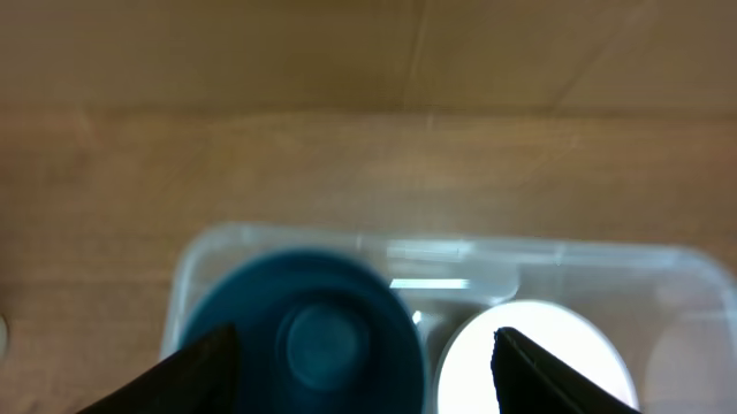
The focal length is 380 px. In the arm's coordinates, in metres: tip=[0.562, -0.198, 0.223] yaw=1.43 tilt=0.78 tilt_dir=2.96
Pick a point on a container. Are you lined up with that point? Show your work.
Container: at (651, 292)
Spot straight below the gripper: (356, 334)
Error right in the picture ≈ 0.253 m
Error up in the picture ≈ 0.036 m
Picture right, in the arm's axes = (cos(yaw), sin(yaw)) = (cos(1.43), sin(1.43)) = (0.140, 0.990)
Picture up, in the arm's axes = (-sin(yaw), cos(yaw)) = (-0.990, 0.140)
Move = error right * picture right + error up * picture up = 0.253 * (0.140, 0.990) + 0.036 * (-0.990, 0.140) = (0.000, 0.256) m
Goal = tip + move = (0.562, -0.198) + (0.000, 0.256) = (0.562, 0.058) m
Length of the move = sqrt(0.000^2 + 0.256^2) = 0.256 m
Lined up (within 0.02 m)? 0.256 >= 0.02, so no
